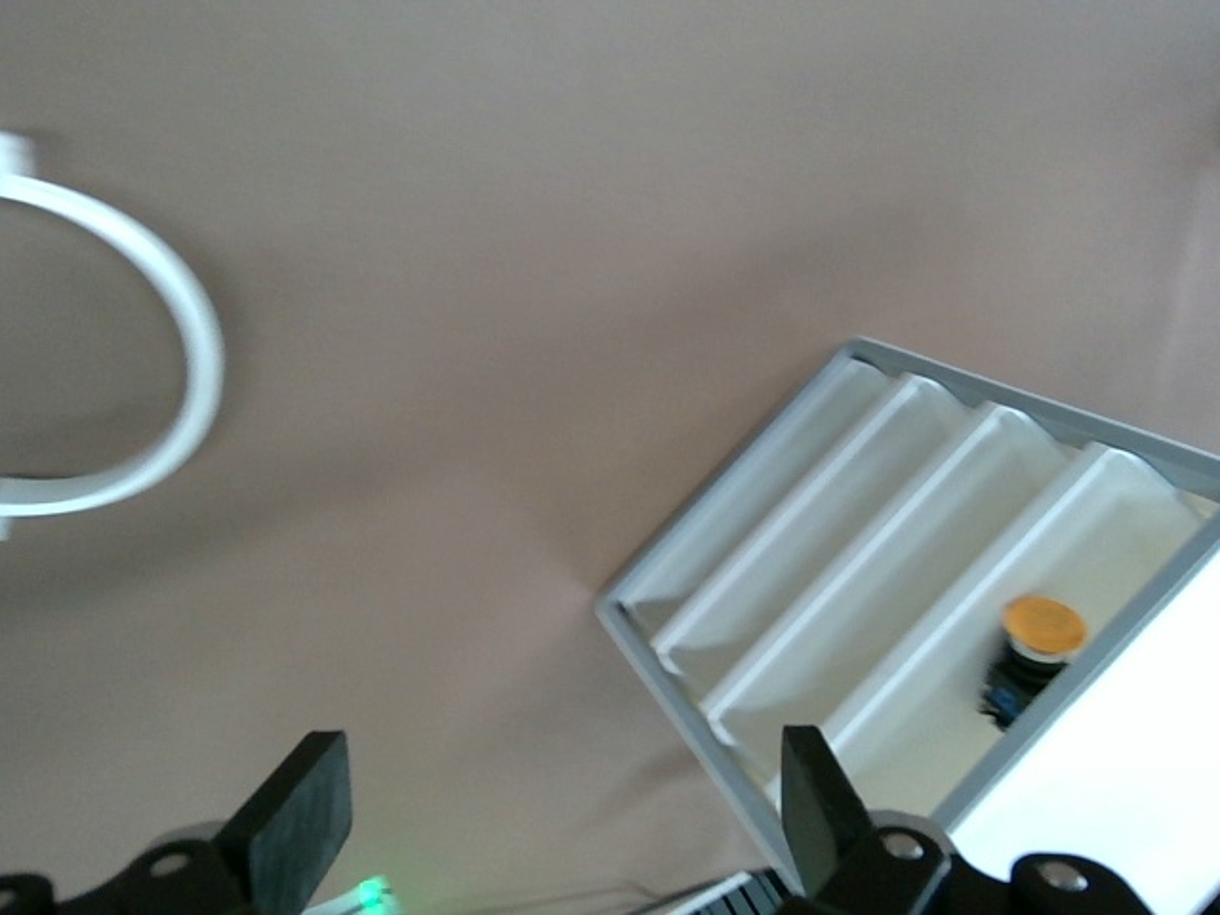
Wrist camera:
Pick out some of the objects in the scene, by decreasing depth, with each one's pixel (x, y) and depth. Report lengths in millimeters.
1. white spice rack tray: [851, 569]; 427 mm
2. white ring: [191, 311]; 368 mm

